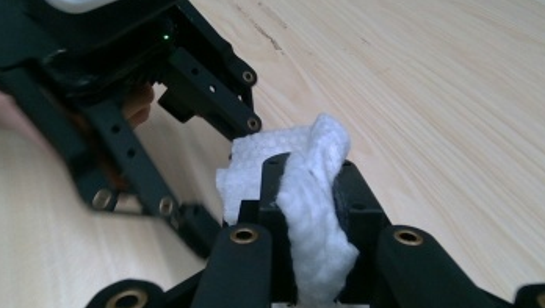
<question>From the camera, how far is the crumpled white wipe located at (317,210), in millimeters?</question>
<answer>about 75 mm</answer>
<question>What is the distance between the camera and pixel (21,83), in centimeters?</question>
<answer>about 10.9 cm</answer>
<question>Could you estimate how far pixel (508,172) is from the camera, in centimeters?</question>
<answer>about 22.9 cm</answer>
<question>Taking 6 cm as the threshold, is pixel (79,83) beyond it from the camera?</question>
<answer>yes</answer>
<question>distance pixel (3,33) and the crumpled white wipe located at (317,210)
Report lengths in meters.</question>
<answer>about 0.110 m</answer>
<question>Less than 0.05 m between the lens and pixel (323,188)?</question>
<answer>no</answer>
